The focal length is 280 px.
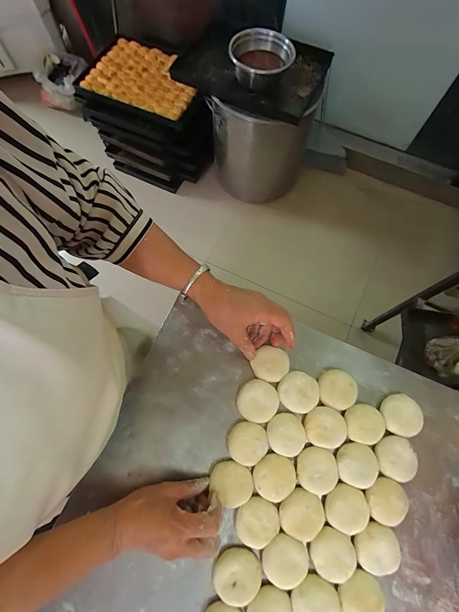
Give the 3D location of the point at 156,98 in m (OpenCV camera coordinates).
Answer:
(-0.356, -1.002, 1.405)

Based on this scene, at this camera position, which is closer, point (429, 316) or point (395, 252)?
point (429, 316)

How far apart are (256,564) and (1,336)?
0.406 metres

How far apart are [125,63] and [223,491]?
1.956 m

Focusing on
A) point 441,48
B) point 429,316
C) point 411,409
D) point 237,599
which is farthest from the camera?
point 441,48

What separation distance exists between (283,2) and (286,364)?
2091 millimetres

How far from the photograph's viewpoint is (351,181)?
1736 mm

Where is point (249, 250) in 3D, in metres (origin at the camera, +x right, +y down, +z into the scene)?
(0.132, -0.361, 1.871)

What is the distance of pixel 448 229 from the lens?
4.542ft

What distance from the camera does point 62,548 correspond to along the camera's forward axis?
29.2 centimetres

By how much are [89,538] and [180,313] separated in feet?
1.031

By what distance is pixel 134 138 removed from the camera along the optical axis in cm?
143.4

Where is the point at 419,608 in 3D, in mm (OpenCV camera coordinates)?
(245, 391, 353)

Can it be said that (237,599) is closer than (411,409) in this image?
Yes

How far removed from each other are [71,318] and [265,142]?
1.301 meters

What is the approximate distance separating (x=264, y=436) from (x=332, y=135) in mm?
1763

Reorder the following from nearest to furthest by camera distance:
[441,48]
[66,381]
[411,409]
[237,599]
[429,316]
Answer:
[66,381], [237,599], [411,409], [429,316], [441,48]

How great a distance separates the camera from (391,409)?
16.44 inches

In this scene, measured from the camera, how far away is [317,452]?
1.302 feet

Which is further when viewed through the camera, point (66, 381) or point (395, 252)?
point (395, 252)

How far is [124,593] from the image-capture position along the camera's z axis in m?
0.357

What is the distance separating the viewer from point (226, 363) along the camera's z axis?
0.453 metres

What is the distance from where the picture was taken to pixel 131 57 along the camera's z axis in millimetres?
1516
